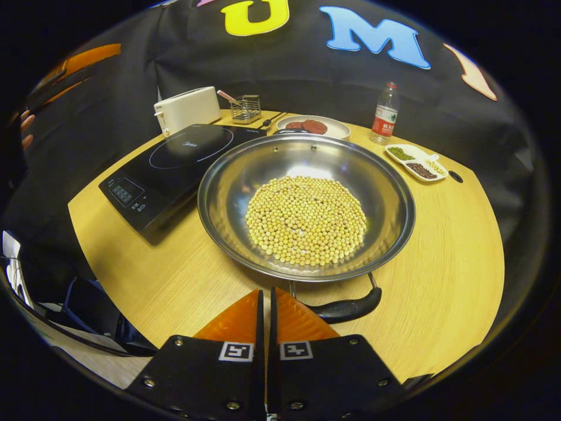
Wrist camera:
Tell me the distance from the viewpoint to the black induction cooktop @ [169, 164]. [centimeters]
Roughly 29 centimeters from the viewpoint.
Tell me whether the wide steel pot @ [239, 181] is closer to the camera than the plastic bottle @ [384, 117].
yep
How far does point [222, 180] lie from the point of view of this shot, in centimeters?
The camera is 24 centimeters from point [222, 180].
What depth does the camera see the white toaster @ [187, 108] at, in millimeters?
Roughly 443 millimeters from the viewpoint.
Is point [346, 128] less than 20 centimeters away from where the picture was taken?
nope
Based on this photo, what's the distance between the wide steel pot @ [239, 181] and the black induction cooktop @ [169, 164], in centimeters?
Estimated: 15 centimeters.
